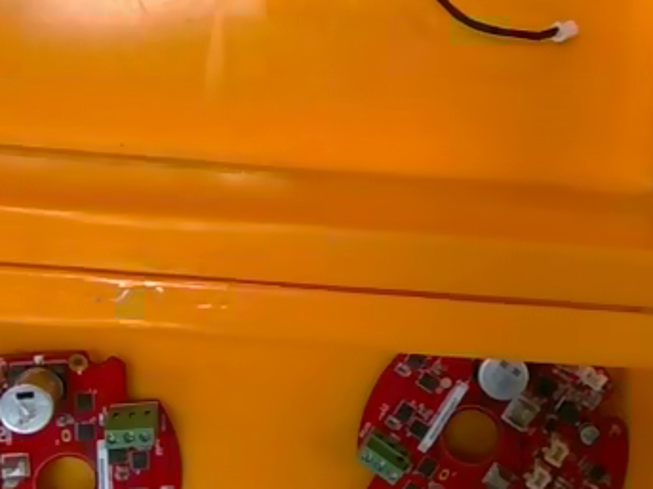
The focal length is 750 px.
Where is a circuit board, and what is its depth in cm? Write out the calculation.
Pixel: (553, 446)
Edge pixels: (364, 463), (624, 482)
Apparent size = √((624 - 364)² + (482 - 463)²) = 261 px
Actual size ≈ 8.9 cm
Distance from the camera = focal length · actual size / apparent size = 750 · 8.9 / 261 = 25.6 cm
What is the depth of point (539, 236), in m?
0.194
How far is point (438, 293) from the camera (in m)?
0.190
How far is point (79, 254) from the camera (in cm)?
18.2
